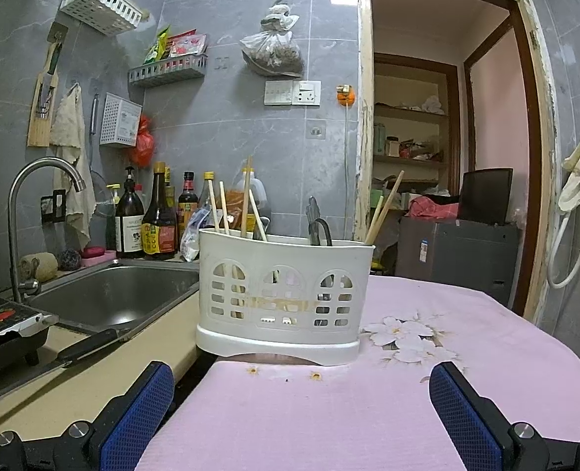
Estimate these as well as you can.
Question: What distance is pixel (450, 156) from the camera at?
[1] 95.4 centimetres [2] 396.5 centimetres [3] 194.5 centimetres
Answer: 3

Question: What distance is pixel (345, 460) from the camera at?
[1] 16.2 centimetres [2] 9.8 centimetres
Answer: 1

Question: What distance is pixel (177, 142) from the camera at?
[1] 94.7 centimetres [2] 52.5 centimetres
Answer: 1

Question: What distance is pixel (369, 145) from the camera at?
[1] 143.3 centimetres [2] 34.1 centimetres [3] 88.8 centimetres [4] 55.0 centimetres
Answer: 3

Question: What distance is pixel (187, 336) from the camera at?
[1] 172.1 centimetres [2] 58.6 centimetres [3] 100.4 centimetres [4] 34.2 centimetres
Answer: 4

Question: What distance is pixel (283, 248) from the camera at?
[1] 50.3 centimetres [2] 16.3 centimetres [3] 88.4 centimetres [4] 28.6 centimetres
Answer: 4

